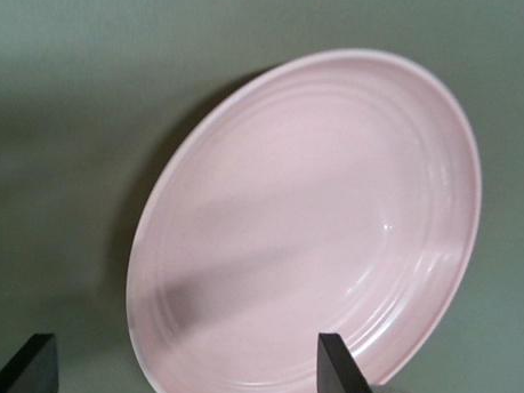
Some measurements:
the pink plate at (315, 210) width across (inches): 7.5
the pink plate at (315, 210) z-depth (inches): 8.9
